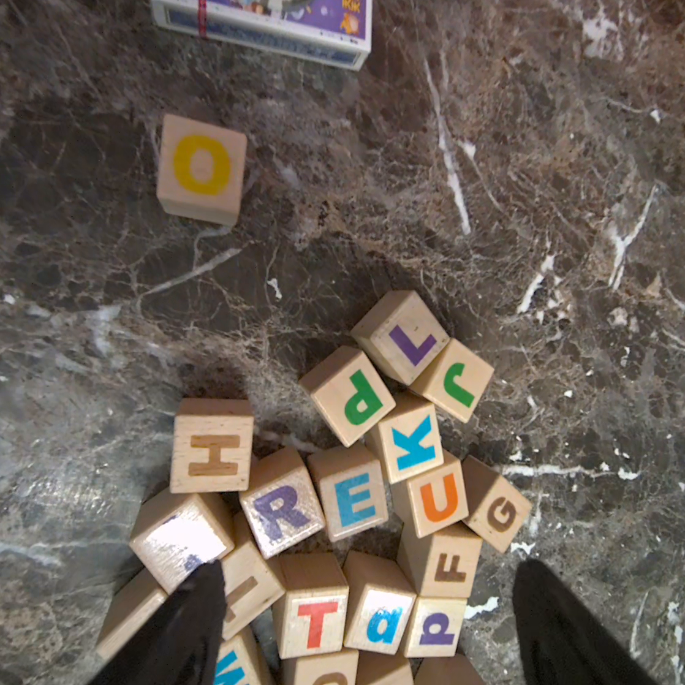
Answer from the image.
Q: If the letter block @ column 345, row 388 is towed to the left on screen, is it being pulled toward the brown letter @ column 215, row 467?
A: yes
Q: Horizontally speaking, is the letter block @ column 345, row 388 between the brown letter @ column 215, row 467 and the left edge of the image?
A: no
